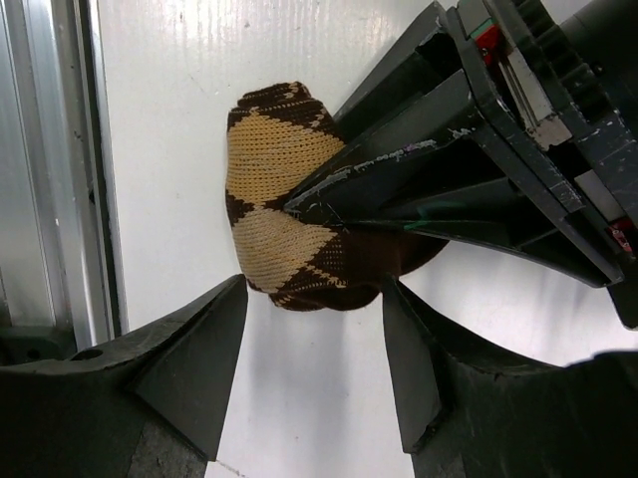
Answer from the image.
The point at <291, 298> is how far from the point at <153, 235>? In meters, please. 0.080 m.
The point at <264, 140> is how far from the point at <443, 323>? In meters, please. 0.087 m.
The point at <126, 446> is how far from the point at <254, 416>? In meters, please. 0.176 m.
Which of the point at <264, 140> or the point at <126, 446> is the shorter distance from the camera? The point at <126, 446>.
